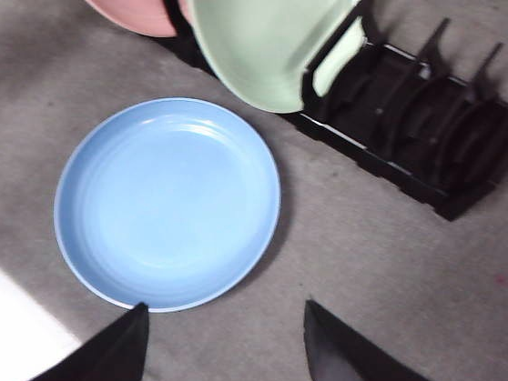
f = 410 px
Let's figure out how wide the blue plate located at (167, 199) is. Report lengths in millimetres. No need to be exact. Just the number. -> 199
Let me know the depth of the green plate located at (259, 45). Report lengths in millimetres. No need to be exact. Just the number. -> 357
